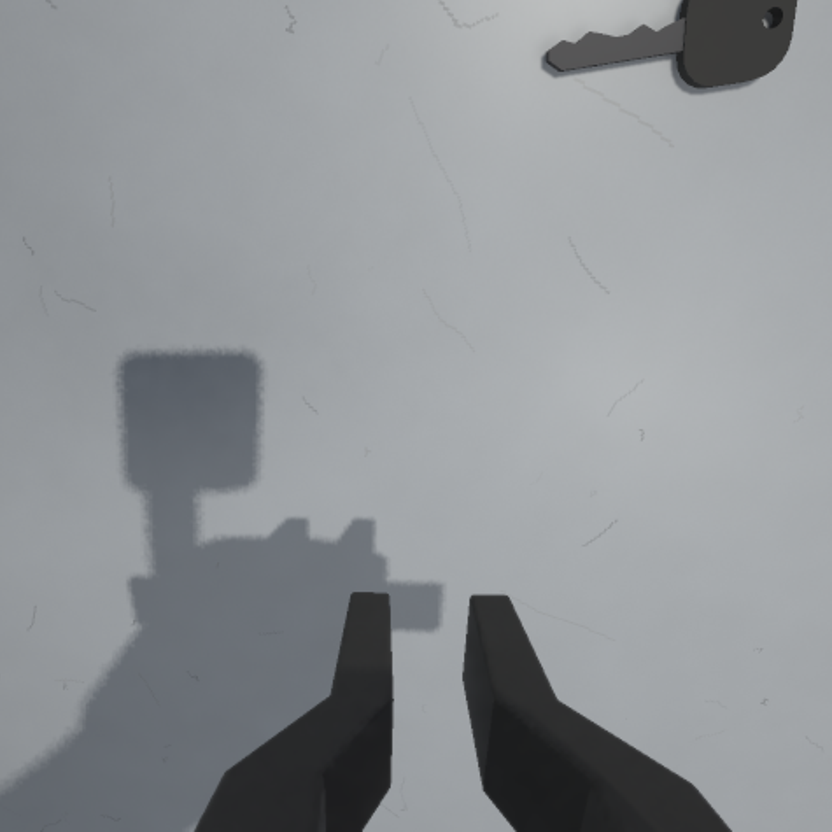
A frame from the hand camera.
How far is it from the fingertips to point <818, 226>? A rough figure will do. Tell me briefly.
I'd put it at 14 centimetres.
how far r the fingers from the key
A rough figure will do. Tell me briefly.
My estimate: 14 centimetres.
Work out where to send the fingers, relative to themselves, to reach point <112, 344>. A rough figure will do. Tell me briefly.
Approximately 8 centimetres left, 3 centimetres up and 8 centimetres forward.
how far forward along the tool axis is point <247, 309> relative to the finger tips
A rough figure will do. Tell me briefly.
Close to 8 centimetres.
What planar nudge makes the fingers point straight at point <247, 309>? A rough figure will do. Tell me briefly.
4 centimetres left and 4 centimetres up.
